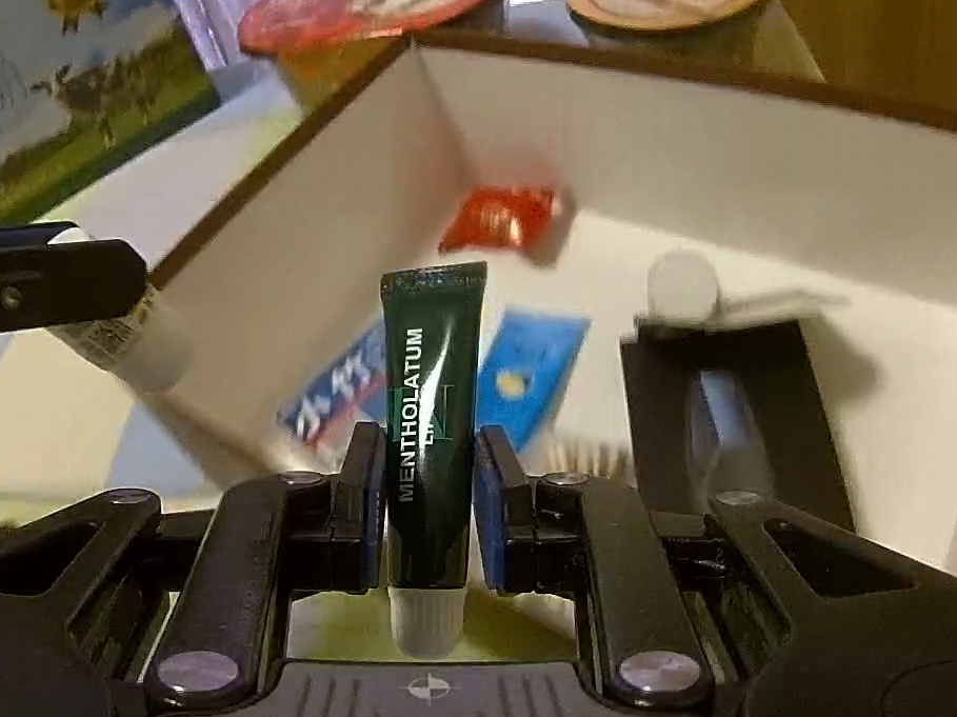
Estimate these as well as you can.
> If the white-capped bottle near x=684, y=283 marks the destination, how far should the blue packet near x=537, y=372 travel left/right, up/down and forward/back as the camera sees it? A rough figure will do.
Right by 6cm; up by 4cm; back by 3cm.
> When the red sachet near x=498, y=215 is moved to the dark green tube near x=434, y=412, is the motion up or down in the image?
Down.
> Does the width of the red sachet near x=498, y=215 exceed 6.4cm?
No.
